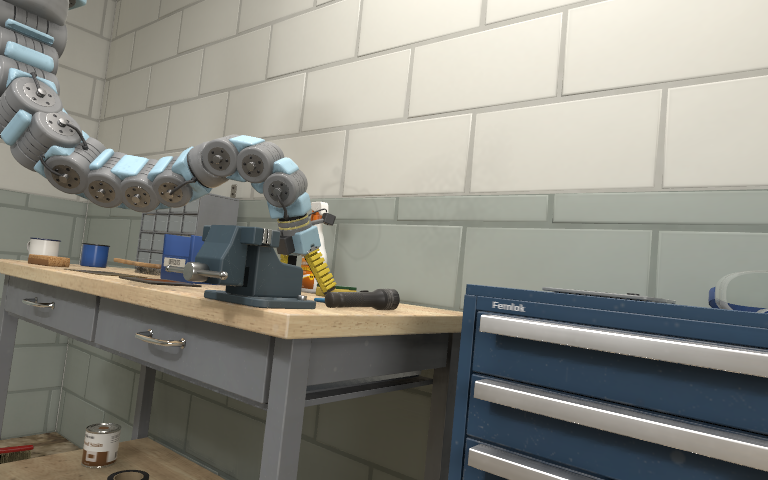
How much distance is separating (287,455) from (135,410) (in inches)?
59.64

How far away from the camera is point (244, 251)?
0.835 meters

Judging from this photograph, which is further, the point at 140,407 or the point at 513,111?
the point at 140,407

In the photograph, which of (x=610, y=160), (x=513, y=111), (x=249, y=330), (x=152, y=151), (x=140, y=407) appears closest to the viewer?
(x=249, y=330)

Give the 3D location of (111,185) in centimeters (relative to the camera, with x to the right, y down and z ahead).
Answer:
(-53.6, -10.7, 102.7)

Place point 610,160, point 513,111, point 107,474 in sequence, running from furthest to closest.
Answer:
point 107,474 → point 513,111 → point 610,160

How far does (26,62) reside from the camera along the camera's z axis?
3.374 feet

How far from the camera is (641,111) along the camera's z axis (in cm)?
111.7

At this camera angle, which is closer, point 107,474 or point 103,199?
point 103,199

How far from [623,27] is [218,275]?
39.97 inches

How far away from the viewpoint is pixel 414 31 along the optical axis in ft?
5.024

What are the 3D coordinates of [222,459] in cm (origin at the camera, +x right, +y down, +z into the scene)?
(-57.0, 77.5, 184.3)

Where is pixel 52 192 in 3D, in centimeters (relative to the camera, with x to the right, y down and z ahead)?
(-168.8, -24.2, 265.8)

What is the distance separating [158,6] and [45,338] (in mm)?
1760

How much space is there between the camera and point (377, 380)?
1.099 meters

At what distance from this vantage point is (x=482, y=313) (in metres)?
0.782

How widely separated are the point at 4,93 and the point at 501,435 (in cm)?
106.7

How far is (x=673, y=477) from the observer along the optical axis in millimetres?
607

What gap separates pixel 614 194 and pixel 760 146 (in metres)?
0.268

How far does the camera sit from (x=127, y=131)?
2604mm

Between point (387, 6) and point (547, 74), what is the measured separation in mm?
611

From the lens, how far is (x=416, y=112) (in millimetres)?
1491

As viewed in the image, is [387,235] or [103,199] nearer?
[103,199]
